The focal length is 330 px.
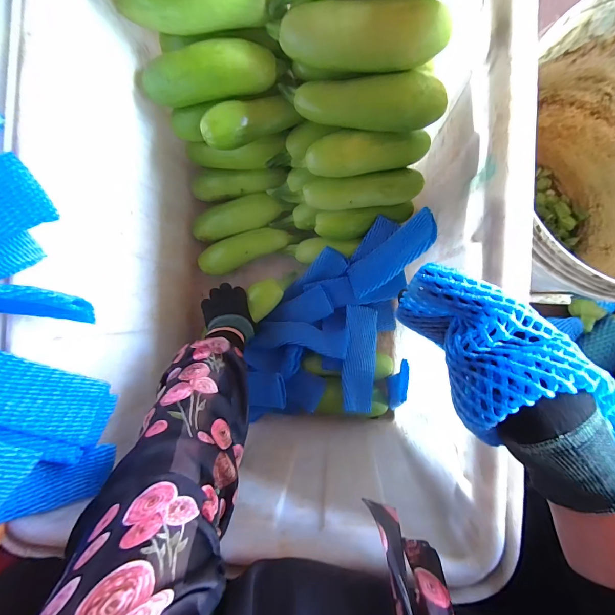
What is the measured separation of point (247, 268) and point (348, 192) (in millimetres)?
261

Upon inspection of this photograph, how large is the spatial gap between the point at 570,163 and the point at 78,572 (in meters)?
0.824

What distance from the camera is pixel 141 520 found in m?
0.231

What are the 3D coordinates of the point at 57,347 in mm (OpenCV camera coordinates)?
(-275, 44, 367)

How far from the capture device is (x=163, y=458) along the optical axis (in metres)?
0.288

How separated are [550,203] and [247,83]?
56.1cm

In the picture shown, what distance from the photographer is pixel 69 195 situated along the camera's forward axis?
0.384 metres

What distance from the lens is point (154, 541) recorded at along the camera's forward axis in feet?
0.713

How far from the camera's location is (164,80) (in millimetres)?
448

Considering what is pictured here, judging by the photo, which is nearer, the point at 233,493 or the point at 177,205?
the point at 233,493

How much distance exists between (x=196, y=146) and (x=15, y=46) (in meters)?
0.254

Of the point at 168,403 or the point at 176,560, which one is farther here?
the point at 168,403

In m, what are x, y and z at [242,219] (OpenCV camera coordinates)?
(-0.120, -0.164, 0.619)

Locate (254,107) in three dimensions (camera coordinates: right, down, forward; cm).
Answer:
(-7.6, -28.5, 47.1)

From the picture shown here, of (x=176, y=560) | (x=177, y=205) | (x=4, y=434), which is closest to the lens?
(x=176, y=560)

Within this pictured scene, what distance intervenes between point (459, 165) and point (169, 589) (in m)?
0.458

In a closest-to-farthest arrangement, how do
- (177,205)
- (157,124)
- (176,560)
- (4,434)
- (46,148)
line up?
(176,560), (4,434), (46,148), (157,124), (177,205)

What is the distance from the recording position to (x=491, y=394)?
0.640ft

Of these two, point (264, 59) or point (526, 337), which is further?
point (264, 59)

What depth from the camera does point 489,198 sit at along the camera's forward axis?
0.995ft

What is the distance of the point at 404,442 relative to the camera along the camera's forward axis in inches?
20.38

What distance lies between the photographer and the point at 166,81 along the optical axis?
1.476 ft

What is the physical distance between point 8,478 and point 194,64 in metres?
0.496
